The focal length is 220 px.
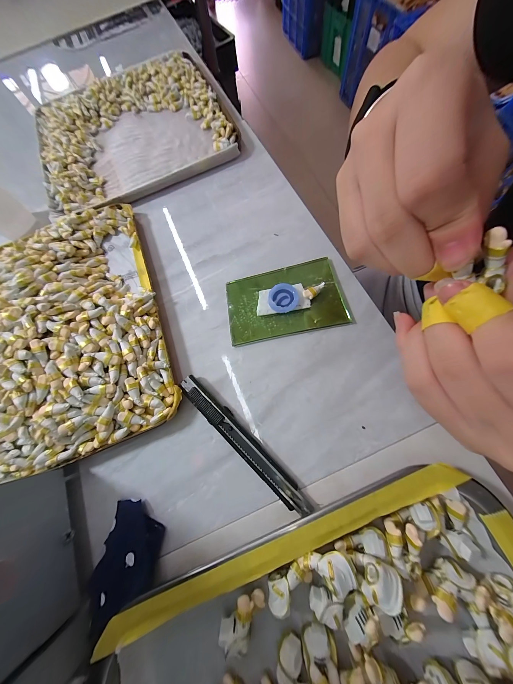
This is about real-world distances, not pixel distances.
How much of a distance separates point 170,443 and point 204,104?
407mm

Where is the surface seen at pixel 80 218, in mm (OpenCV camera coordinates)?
(-187, -132, 231)

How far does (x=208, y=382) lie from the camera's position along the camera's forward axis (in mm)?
188

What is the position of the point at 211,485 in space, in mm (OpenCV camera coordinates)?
(-34, 109, 166)

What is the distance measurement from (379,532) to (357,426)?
0.064 metres

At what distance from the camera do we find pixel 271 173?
24.9 cm

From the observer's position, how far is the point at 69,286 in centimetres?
19.7

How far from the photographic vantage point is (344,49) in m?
1.309

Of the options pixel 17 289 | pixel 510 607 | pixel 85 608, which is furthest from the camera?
pixel 17 289

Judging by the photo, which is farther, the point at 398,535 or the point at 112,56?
the point at 112,56

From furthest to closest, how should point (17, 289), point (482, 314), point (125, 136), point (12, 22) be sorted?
point (12, 22)
point (125, 136)
point (17, 289)
point (482, 314)

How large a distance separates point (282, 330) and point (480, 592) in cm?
19.0

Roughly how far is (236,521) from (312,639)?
0.070 metres

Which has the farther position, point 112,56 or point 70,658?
point 112,56

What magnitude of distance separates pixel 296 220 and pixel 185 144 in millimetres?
187

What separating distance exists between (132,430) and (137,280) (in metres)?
0.144

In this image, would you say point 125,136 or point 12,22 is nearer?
point 125,136

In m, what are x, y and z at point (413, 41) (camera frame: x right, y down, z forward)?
(0.147, -0.281, 0.203)

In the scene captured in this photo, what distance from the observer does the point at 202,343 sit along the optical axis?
20.0 cm

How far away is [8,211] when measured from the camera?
0.243 meters

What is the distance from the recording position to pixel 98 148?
286 millimetres

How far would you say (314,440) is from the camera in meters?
0.167

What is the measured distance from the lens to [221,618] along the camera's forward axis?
13.6cm
